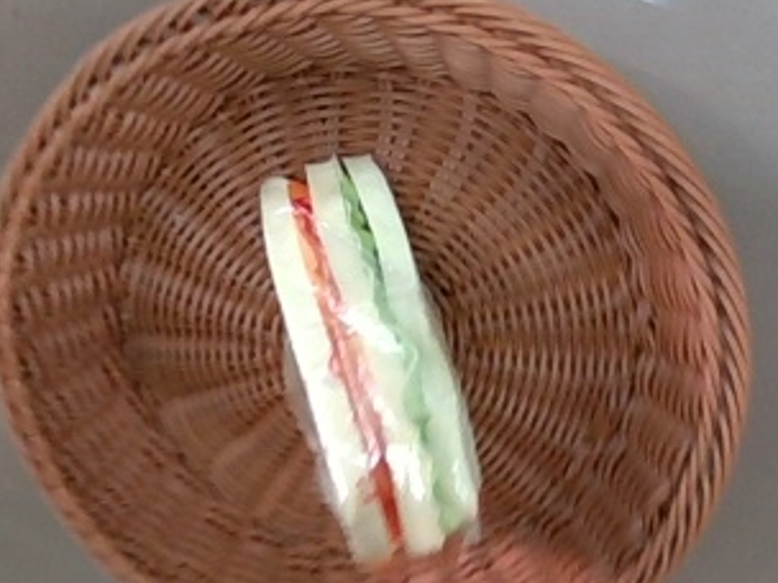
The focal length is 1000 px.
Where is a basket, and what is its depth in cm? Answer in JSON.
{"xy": [101, 456], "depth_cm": 42.8}
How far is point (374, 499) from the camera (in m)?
0.326
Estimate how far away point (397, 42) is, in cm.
35.7
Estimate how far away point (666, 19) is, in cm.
37.6
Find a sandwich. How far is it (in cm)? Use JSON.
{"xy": [367, 361], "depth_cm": 34.2}
